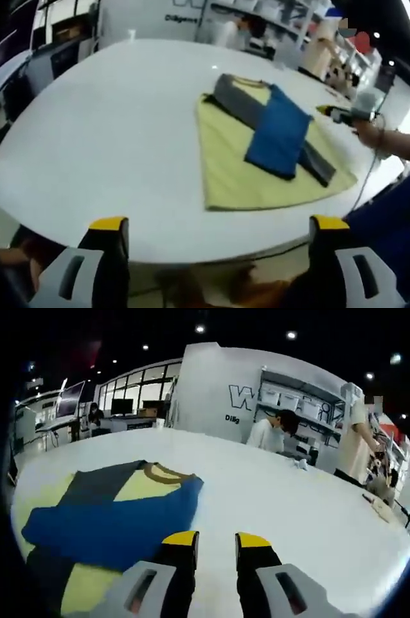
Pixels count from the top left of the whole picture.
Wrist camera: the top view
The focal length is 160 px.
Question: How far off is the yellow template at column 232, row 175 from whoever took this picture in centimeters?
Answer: 21.0 cm

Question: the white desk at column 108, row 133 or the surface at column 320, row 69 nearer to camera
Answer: the white desk at column 108, row 133

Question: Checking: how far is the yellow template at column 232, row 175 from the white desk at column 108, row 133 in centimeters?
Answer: 20.0 cm

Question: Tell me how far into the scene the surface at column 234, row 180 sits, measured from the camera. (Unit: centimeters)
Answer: 20.5 cm

